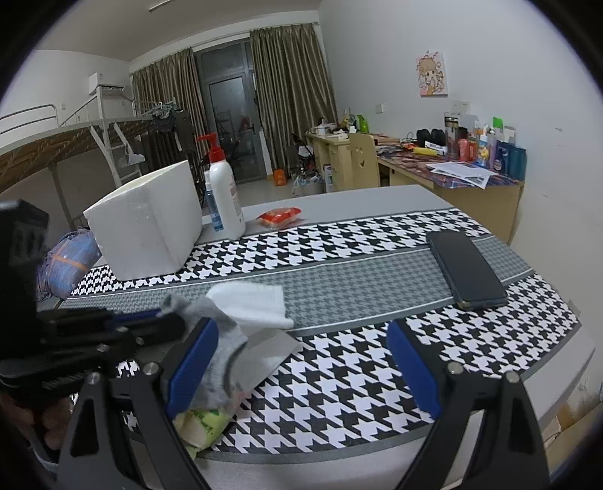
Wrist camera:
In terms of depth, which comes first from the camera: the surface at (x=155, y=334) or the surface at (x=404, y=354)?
The surface at (x=404, y=354)
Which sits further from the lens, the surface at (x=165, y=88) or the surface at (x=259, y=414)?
The surface at (x=165, y=88)
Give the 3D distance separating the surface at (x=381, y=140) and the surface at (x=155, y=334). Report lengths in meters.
2.007 m
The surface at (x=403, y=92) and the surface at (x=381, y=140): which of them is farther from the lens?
The surface at (x=381, y=140)
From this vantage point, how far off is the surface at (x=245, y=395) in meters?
0.168 m
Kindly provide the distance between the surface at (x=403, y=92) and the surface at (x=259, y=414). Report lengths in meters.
2.015 m
